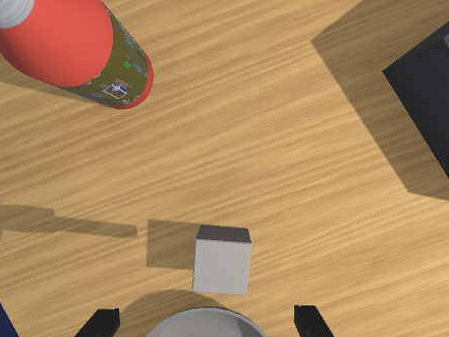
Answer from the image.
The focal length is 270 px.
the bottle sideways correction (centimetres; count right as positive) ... -6.4
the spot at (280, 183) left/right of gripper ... right
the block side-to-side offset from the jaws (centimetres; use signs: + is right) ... 0.6
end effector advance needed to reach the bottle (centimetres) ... 0.6
